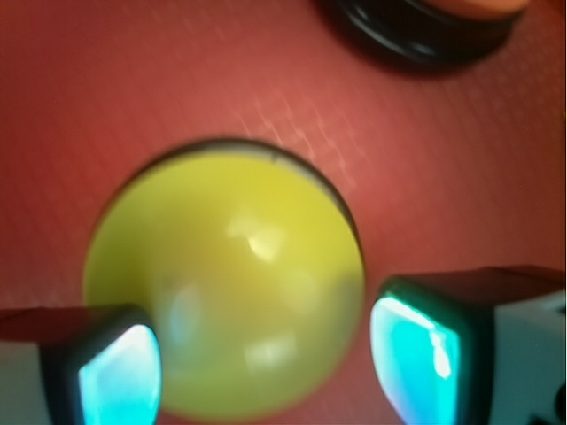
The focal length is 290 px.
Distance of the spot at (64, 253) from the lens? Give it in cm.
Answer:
10.1 cm
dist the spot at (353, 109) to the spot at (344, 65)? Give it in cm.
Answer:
1.7 cm
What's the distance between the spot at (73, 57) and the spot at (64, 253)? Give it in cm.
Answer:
7.1 cm
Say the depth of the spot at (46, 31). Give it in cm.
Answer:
9.7 cm
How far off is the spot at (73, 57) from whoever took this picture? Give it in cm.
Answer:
9.8 cm
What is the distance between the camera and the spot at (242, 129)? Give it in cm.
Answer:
10.4 cm
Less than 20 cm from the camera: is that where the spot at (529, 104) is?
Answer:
yes
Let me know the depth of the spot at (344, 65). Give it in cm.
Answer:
10.5 cm
